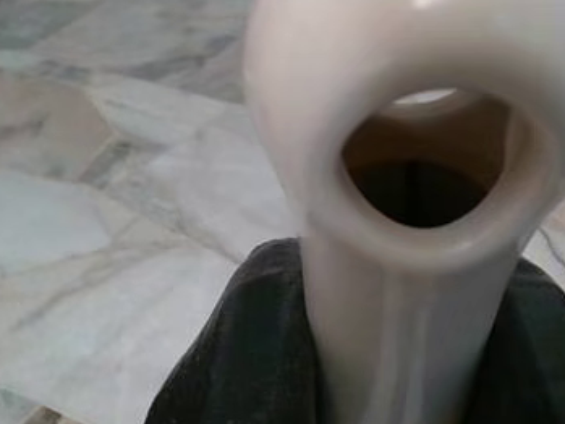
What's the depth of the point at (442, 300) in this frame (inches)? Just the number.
2.4
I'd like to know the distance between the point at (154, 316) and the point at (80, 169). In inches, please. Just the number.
16.3
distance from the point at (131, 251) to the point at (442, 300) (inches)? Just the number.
44.6
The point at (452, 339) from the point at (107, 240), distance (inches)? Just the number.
45.6
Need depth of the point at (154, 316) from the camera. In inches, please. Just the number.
41.6
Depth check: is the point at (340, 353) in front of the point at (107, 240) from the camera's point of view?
Yep
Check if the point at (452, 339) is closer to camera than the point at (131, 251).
Yep
